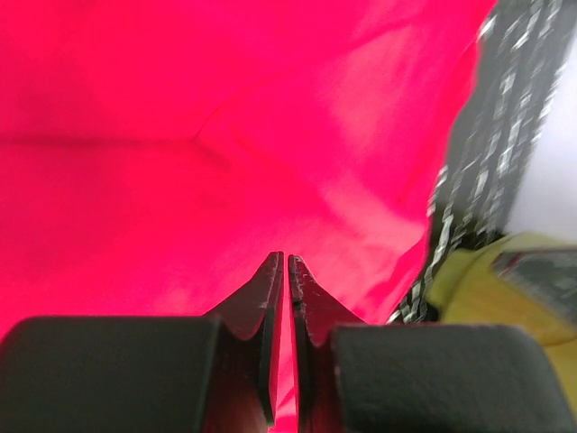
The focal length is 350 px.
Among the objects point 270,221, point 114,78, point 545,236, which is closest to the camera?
point 114,78

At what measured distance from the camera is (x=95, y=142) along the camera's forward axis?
0.12 meters

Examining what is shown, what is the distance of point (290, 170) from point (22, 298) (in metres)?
0.12

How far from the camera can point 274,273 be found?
118 mm

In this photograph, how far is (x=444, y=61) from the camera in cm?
23.5

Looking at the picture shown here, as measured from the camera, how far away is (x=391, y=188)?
0.812ft

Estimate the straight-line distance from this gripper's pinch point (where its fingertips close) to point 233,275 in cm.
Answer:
4.2

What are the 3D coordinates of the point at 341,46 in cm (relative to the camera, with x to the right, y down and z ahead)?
(2.5, -8.5, 17.2)

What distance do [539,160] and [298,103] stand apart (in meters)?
0.47

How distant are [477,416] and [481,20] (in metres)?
0.28

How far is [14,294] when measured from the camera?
117mm

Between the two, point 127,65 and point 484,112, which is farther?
point 484,112

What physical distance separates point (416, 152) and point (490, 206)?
0.712 ft

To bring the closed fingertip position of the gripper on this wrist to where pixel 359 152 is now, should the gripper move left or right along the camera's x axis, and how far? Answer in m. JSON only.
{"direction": "right", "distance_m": 0.044}

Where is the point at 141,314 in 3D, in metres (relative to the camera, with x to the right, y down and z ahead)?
(-0.064, 0.041, 0.151)

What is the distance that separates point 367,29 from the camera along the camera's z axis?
0.18 metres

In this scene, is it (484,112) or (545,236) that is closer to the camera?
(484,112)

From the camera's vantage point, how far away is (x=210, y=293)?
0.572ft

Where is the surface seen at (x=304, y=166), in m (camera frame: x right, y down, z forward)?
(0.007, -0.028, 0.182)

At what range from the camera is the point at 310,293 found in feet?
0.33

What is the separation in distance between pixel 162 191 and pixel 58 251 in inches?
1.64

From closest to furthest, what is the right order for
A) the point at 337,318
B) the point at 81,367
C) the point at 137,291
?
the point at 81,367, the point at 337,318, the point at 137,291

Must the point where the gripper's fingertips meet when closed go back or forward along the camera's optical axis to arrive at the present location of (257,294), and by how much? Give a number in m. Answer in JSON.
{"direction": "back", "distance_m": 0.050}

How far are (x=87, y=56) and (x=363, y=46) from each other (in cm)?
13.1

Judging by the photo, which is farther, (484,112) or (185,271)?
(484,112)

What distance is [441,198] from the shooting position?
321mm

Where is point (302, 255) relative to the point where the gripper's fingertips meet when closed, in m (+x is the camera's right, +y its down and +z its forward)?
(0.009, 0.002, 0.062)
